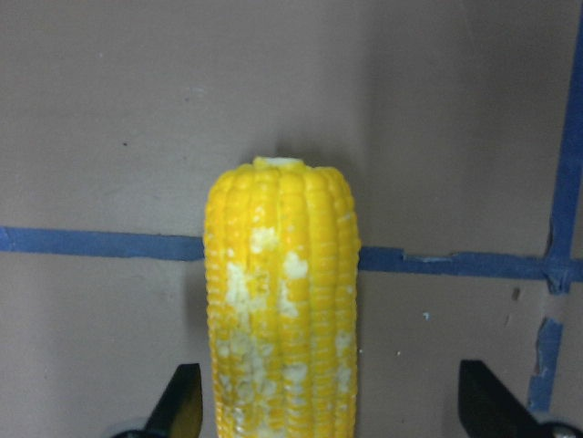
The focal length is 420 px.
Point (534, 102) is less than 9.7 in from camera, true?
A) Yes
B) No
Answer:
A
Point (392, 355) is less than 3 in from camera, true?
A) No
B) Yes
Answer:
A
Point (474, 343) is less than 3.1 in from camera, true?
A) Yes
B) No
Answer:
B
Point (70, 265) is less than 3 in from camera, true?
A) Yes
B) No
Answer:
B
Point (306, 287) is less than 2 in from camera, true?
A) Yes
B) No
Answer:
B
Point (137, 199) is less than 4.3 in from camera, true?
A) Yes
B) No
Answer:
B
